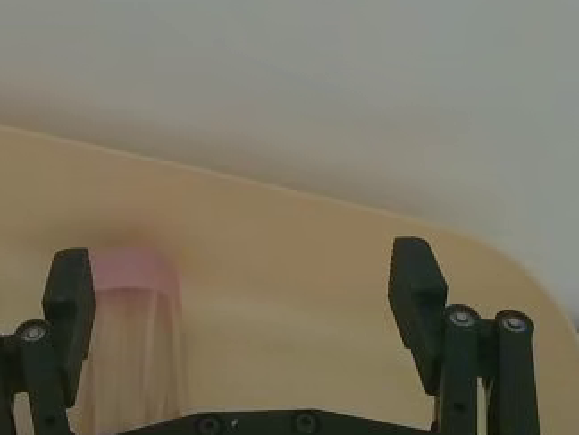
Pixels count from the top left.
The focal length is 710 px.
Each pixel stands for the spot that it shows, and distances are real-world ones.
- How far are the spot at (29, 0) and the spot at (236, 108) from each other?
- 9.9 centimetres
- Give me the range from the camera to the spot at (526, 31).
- 28.2 centimetres
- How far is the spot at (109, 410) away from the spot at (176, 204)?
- 8.9 centimetres
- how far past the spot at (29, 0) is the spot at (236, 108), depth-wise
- 4.4 centimetres
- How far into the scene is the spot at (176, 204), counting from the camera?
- 29.5 centimetres
